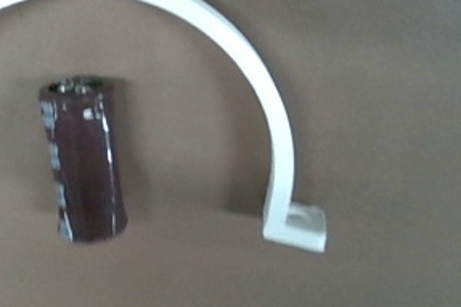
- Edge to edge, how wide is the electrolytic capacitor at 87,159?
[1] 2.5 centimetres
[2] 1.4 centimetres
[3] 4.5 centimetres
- 1
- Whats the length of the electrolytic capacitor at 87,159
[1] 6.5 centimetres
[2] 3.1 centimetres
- 1
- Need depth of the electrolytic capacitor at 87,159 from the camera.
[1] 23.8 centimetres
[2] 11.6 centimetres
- 1
